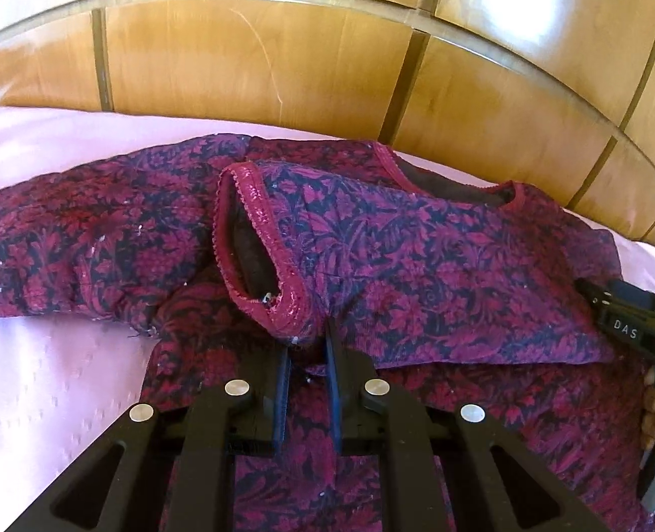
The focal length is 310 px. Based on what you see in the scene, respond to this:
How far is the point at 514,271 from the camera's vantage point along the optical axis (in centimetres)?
17.1

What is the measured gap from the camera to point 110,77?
28.2cm

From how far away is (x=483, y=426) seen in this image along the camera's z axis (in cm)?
6.1

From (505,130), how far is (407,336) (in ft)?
1.300

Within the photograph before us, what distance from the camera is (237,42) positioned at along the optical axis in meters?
0.282

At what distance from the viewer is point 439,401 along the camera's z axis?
0.123 m

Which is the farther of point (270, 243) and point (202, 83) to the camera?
point (202, 83)

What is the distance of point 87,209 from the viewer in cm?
12.5

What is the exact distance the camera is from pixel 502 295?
0.508 feet

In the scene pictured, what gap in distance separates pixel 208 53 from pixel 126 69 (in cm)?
12.3

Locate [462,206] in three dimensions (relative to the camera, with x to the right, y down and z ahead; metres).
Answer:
(0.094, -0.039, 0.196)

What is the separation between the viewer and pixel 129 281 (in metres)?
0.120

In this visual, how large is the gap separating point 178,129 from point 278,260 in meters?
0.250

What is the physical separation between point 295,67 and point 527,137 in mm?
353

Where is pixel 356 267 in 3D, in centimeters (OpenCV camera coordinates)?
(1.3, 0.1, 13.7)

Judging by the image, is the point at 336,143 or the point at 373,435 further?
the point at 336,143

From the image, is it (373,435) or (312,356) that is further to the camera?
(312,356)
